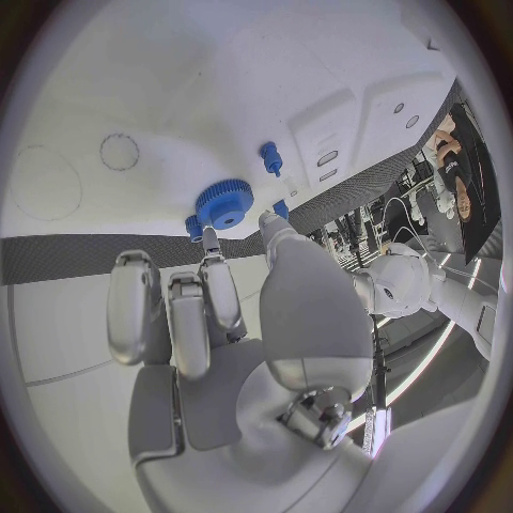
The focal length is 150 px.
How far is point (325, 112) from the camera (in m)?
0.076
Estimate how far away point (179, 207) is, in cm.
12.7
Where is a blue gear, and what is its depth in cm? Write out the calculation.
Location: (224, 203)
Opposite edges: (196, 214), (252, 195)
Span in pixels = √((252 - 196)² + (214 - 195)²) = 59 px
Physical span ≈ 5.6 cm
Depth = focal length · physical span / span in pixels = 150 · 5.6 / 59 = 14.2 cm
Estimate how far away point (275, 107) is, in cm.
7.0
